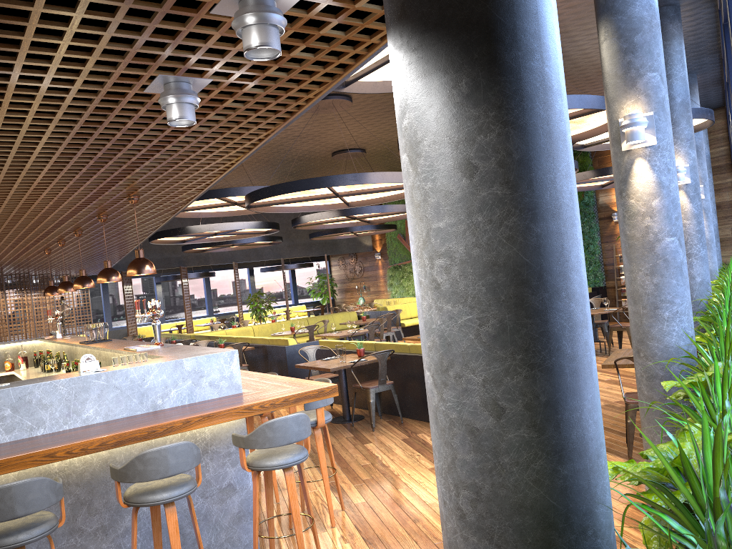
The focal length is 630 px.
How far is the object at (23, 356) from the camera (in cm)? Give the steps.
Opposite edges: (21, 344), (27, 368)
Physical size ≈ 38.5 cm
Size in pixels = √((27 − 21)² + (368 − 344)²) = 25 px
Distance from the camera = focal length × physical size ÷ size in pixels = 630 × 38.5 ÷ 25 = 970.2 cm
